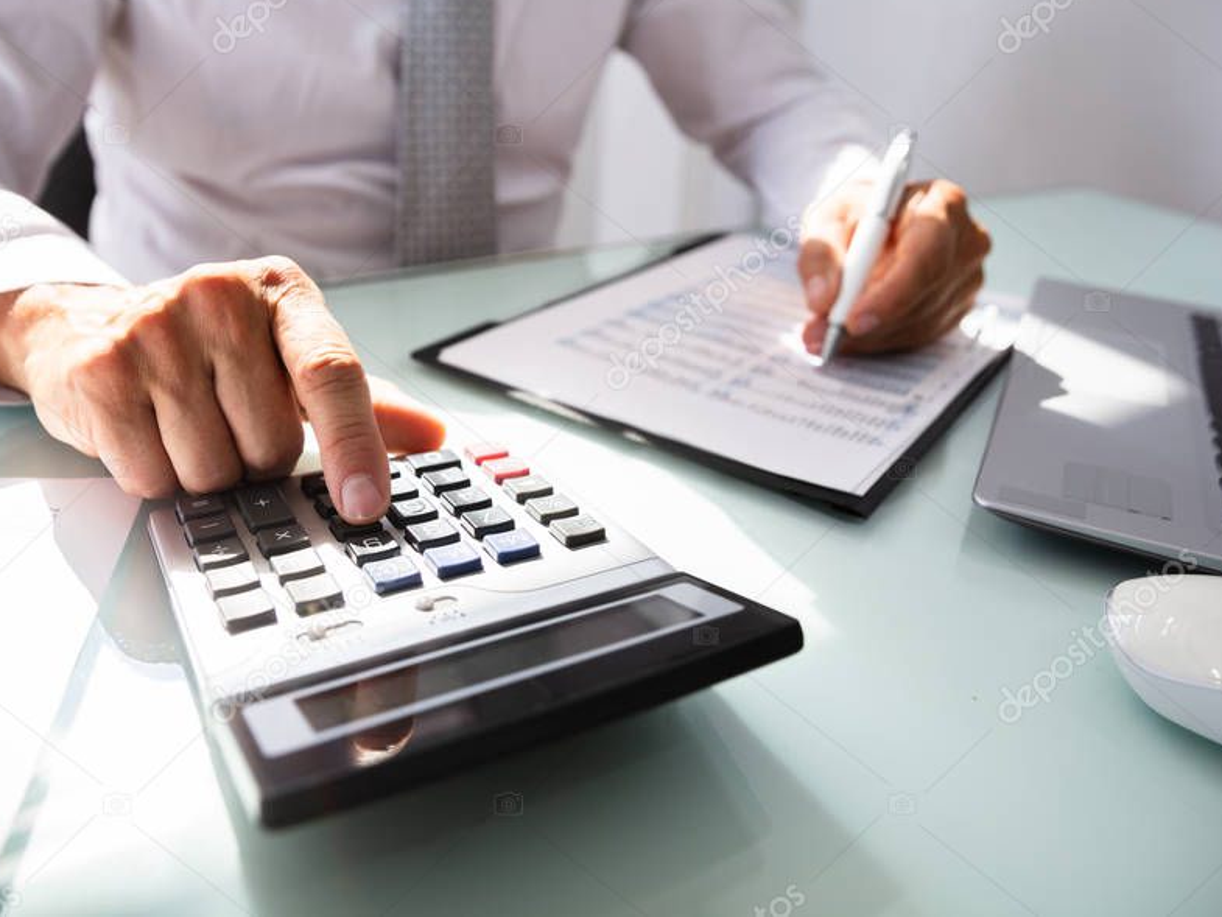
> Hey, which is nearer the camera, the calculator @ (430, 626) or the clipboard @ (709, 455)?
calculator
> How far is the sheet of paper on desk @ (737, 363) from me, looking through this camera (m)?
0.540
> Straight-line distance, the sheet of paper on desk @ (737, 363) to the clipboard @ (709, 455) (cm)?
9.7
